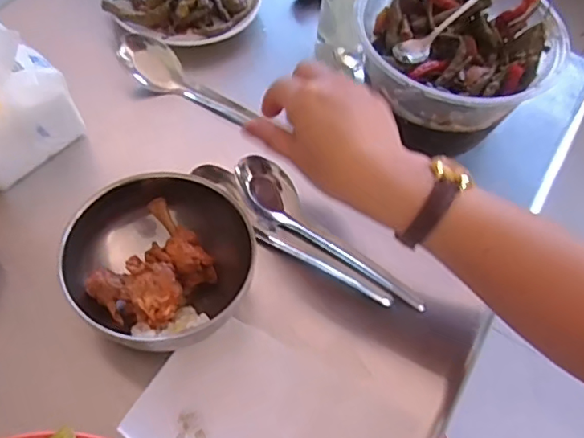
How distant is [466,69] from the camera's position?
475mm

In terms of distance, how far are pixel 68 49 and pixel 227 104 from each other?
0.178 m

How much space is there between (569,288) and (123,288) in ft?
0.891

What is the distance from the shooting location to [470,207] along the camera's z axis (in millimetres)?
345

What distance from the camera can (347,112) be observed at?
344mm

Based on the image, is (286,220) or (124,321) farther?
(286,220)

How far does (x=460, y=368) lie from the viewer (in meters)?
0.387

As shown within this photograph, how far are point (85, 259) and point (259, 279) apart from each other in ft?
0.414

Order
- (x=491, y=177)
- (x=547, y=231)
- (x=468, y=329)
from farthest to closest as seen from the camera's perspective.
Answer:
(x=491, y=177) → (x=468, y=329) → (x=547, y=231)

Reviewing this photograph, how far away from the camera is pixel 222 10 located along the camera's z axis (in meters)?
0.538

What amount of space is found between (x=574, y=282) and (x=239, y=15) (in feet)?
1.289

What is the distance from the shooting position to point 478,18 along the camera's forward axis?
483 mm

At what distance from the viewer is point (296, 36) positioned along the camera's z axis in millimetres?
600

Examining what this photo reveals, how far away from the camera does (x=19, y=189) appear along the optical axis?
0.436 metres

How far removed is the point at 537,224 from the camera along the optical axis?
32.4 centimetres

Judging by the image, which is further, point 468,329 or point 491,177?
point 491,177

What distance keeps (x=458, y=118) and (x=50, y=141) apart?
1.053ft

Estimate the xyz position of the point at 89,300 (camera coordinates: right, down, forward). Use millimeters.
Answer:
(-134, 55, 352)

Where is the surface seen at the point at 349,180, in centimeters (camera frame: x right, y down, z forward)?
(3.7, -2.4, 34.9)

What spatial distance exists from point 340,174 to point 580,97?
0.319 metres

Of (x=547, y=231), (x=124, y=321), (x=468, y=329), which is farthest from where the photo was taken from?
(x=468, y=329)

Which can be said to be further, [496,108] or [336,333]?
[496,108]

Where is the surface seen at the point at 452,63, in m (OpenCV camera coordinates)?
(0.131, -0.125, 0.459)
